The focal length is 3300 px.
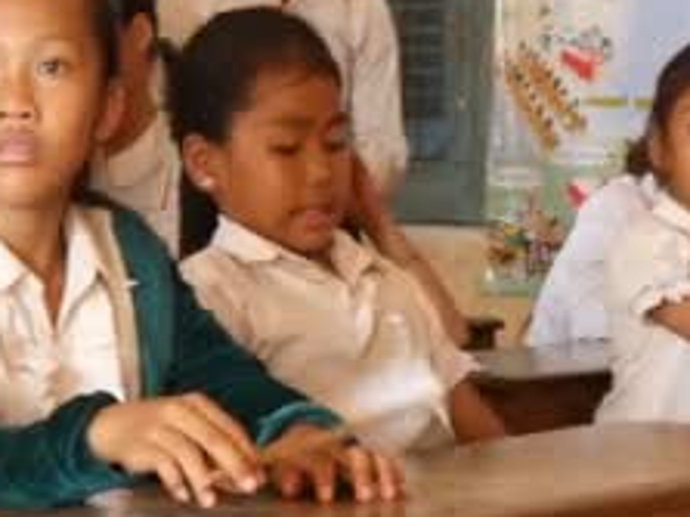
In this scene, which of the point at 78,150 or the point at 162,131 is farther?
the point at 162,131

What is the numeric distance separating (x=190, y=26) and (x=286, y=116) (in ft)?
5.98

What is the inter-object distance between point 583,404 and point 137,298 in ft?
5.05

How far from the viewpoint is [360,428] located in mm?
3317

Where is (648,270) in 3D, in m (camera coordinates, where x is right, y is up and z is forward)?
(0.35, -0.01, 3.86)

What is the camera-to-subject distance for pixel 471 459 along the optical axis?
2.91 metres

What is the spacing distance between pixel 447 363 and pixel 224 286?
0.29 meters

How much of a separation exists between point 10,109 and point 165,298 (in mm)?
229

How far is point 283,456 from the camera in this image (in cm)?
264

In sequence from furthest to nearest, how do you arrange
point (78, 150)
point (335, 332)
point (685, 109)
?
point (685, 109) → point (335, 332) → point (78, 150)

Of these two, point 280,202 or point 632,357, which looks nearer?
point 280,202

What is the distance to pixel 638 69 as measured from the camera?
6.02 metres

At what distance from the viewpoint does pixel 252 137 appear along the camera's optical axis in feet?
11.0

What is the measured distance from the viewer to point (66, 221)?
2849 mm

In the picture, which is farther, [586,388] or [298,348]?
[586,388]

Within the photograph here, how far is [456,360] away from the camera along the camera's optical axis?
3.48 m

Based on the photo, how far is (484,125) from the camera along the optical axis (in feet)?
20.5

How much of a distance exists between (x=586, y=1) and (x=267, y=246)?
2855 mm

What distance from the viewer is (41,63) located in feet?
9.18

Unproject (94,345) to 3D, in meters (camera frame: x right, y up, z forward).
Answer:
(-0.21, -0.07, 2.82)

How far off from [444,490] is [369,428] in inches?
25.7

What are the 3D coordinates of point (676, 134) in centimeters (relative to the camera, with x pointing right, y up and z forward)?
(39, 15, 395)

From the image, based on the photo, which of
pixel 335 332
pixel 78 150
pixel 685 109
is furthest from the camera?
pixel 685 109
